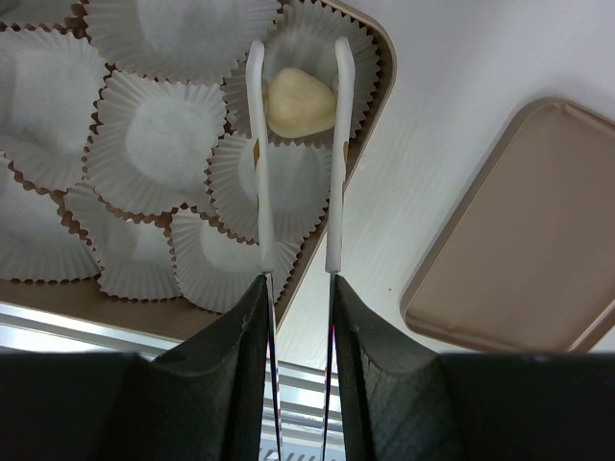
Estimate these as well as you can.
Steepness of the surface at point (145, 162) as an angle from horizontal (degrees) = 7
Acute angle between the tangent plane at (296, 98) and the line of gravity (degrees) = 73
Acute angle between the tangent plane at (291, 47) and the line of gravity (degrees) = 66
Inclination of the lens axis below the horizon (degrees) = 62
